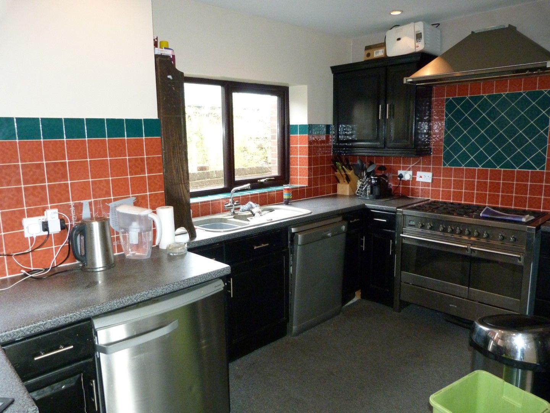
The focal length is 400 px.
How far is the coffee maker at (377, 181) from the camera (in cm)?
385.5
